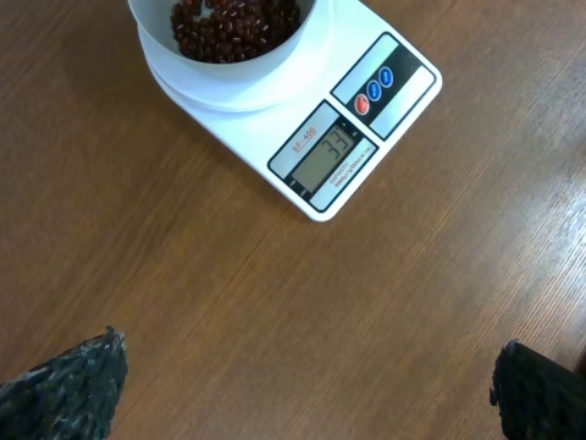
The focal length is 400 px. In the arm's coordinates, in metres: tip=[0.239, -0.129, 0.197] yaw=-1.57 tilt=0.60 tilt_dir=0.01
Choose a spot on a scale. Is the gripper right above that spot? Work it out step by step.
Scale: at (311, 120)
Going straight down, the gripper lands at: (318, 304)
Offset right in the image ≈ -0.006 m
Offset up in the image ≈ 0.136 m
Image right, in the arm's axes = (cos(yaw), sin(yaw)) = (cos(-1.57), sin(-1.57)) = (0.001, -1.000)
Image up, in the arm's axes = (-sin(yaw), cos(yaw)) = (1.000, 0.001)
Move = offset right · image right + offset up · image up = -0.006 · (0.001, -1.000) + 0.136 · (1.000, 0.001) = (0.136, 0.006) m
New position = tip + move = (0.239, -0.129) + (0.136, 0.006) = (0.375, -0.123) m
Length of the move = √(0.136² + 0.006²) = 0.136 m
Lined up (within 0.02 m)? 0.136 ≥ 0.02, so no
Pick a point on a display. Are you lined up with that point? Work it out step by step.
Display: at (336, 144)
Going straight down, the gripper lands at: (318, 304)
Offset right in the image ≈ 0.013 m
Offset up in the image ≈ 0.118 m
Image right, in the arm's axes = (cos(yaw), sin(yaw)) = (cos(-1.57), sin(-1.57)) = (0.001, -1.000)
Image up, in the arm's axes = (-sin(yaw), cos(yaw)) = (1.000, 0.001)
Move = offset right · image right + offset up · image up = 0.013 · (0.001, -1.000) + 0.118 · (1.000, 0.001) = (0.118, -0.013) m
New position = tip + move = (0.239, -0.129) + (0.118, -0.013) = (0.357, -0.142) m
Length of the move = √(0.118² + (-0.013)²) = 0.119 m
Lined up (within 0.02 m)? 0.119 ≥ 0.02, so no
